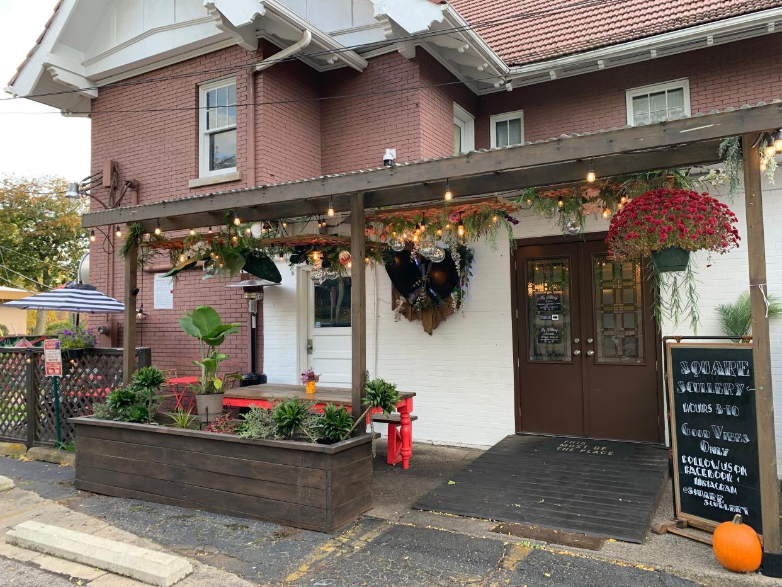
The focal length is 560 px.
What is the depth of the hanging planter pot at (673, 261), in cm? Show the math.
Endpoints: (651, 260), (690, 258)
Actual span ≈ 28.7 cm
Apparent span = √((690 − 651)² + (260 − 258)²) = 39 px
Depth = focal length × actual span ÷ apparent span = 560 × 28.7 ÷ 39 = 412.1 cm
